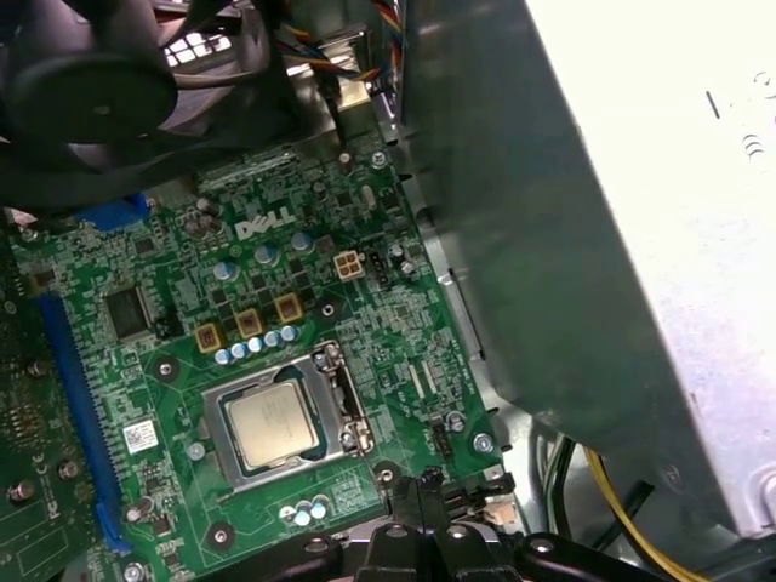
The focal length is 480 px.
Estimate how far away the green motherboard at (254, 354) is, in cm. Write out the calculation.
Actual size ≈ 16.0 cm
Edge pixels: (96, 408), (442, 291)
Size in pixels = √((442 - 96)² + (408 - 291)²) = 365 px
Distance = focal length · actual size / size in pixels = 480 · 16.0 / 365 = 21.0 cm
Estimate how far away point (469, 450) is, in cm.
20.7
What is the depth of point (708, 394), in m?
0.069
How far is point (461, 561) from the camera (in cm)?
9.1
